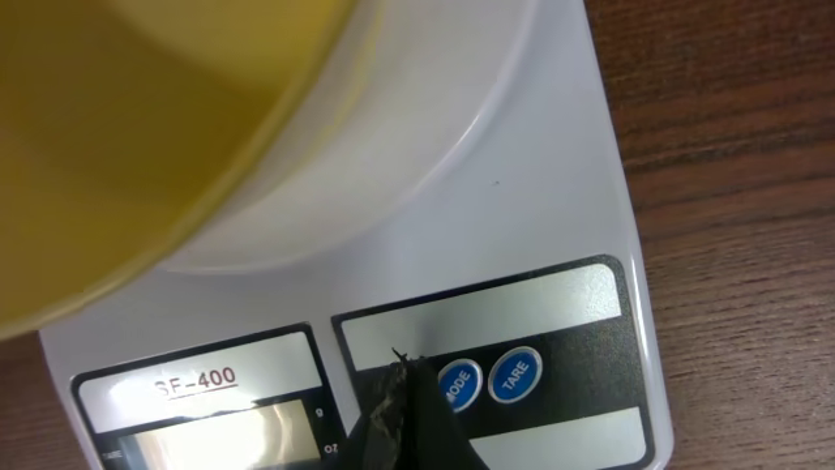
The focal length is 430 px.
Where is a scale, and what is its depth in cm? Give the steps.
Location: (215, 370)
Edges: (41, 333), (635, 228)
Apparent span = √((635 - 41)² + (333 - 228)²) = 603 px
Physical span ≈ 15.1 cm
Depth = focal length × physical span / apparent span = 430 × 15.1 / 603 = 10.8 cm
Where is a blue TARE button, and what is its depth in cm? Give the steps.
Location: (517, 370)
Edges: (492, 397), (538, 352)
Apparent span = √((538 - 492)² + (397 - 352)²) = 64 px
Physical span ≈ 1.6 cm
Depth = focal length × physical span / apparent span = 430 × 1.6 / 64 = 10.8 cm
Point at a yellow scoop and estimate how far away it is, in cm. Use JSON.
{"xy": [154, 85], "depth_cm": 8.6}
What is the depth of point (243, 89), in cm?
8.6
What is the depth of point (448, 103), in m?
0.082
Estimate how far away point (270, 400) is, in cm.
10.8
